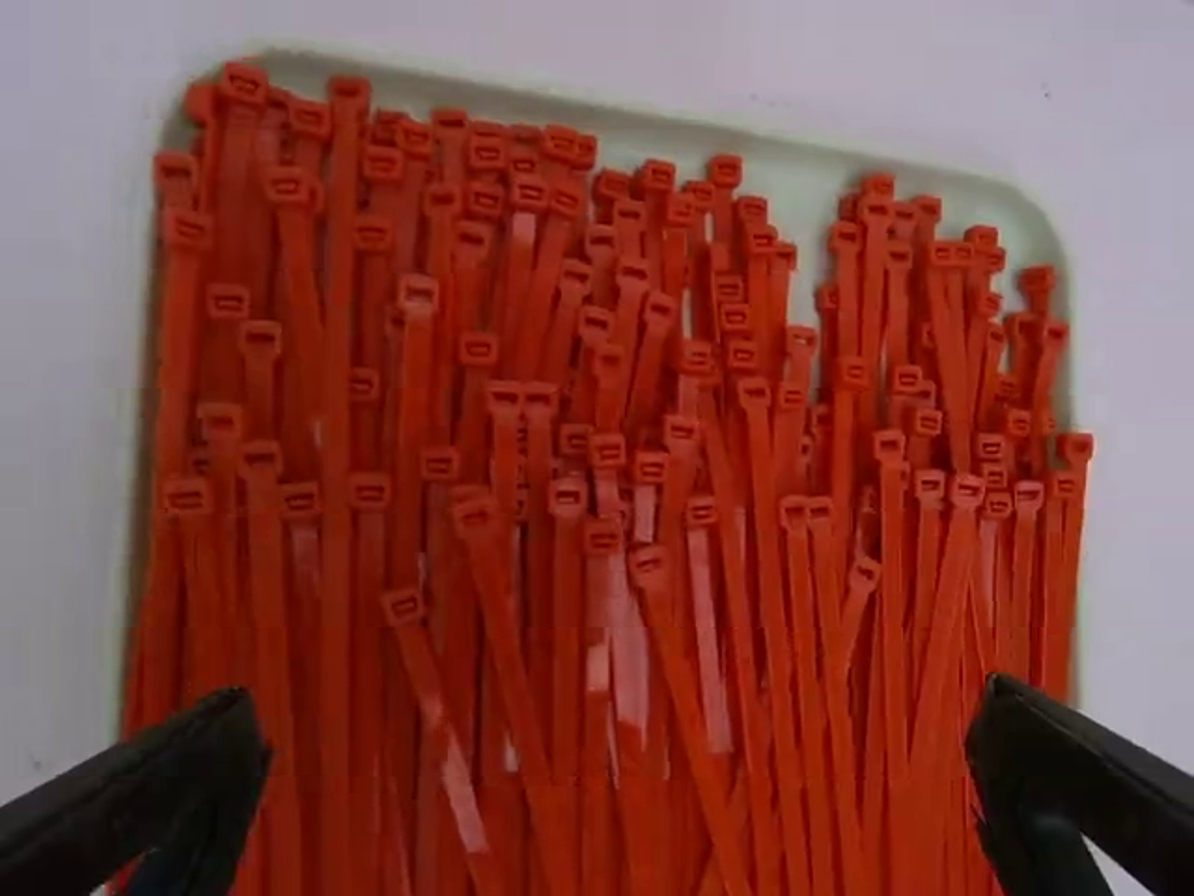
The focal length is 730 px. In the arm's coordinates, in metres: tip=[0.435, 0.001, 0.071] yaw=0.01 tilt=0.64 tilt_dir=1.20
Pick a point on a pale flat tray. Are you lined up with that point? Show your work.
Pale flat tray: pixel (819, 178)
Going straight down, the gripper lands at: (523, 643)
Error right in the image ≈ 0.090 m
Error up in the image ≈ 0.134 m
Image right, in the arm's axes = (cos(yaw), sin(yaw)) = (cos(0.01), sin(0.01)) = (1.000, 0.010)
Image up, in the arm's axes = (-sin(yaw), cos(yaw)) = (-0.010, 1.000)
Move = error right · image right + error up · image up = 0.090 · (1.000, 0.010) + 0.134 · (-0.010, 1.000) = (0.089, 0.135) m
Target = tip + move = (0.435, 0.001) + (0.089, 0.135) = (0.524, 0.136) m
Length of the move = √(0.089² + 0.135²) = 0.162 m
Lined up (within 0.02 m)? 0.162 ≥ 0.02, so no
